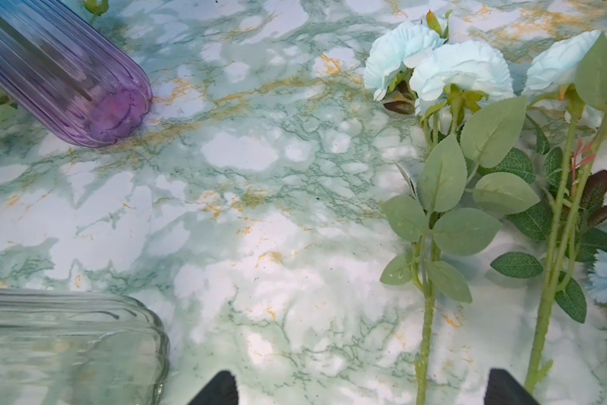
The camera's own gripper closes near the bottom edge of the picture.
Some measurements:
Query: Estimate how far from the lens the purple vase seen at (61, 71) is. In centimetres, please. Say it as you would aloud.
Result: thirty centimetres
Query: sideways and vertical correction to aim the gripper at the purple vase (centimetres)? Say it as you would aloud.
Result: twenty-seven centimetres left and five centimetres up
